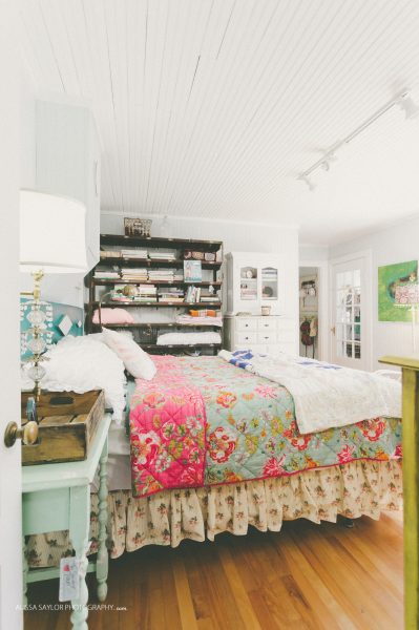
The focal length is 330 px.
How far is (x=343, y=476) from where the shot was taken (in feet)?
5.81

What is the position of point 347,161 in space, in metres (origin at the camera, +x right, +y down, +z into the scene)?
(1.22, -1.36, 2.90)

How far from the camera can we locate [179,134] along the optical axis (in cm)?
249

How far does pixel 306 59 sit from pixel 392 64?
0.49 metres

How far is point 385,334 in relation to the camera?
491 cm

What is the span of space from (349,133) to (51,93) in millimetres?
2079

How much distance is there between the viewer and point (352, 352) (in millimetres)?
5629

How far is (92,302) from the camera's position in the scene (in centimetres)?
393

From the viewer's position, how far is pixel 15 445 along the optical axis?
679mm

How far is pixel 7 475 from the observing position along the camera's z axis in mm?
639

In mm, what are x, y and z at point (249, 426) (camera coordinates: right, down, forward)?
(198, 555, 1622)

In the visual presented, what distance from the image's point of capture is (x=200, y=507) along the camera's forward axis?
5.18 ft

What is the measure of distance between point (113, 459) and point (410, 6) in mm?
2464

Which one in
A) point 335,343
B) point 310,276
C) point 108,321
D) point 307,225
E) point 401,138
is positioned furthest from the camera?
point 310,276

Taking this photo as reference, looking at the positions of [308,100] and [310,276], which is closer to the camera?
[308,100]

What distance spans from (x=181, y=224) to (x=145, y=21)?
307 centimetres

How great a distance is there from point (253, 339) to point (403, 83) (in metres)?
3.02

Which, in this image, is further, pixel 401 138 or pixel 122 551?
pixel 401 138

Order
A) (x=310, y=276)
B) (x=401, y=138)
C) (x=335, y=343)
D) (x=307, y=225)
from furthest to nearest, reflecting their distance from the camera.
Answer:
(x=310, y=276) > (x=335, y=343) > (x=307, y=225) > (x=401, y=138)

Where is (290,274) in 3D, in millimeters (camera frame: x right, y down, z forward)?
(1201, -601, 4859)

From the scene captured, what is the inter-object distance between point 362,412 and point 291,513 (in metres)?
0.65

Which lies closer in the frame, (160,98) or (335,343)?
(160,98)

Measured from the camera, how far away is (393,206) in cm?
407
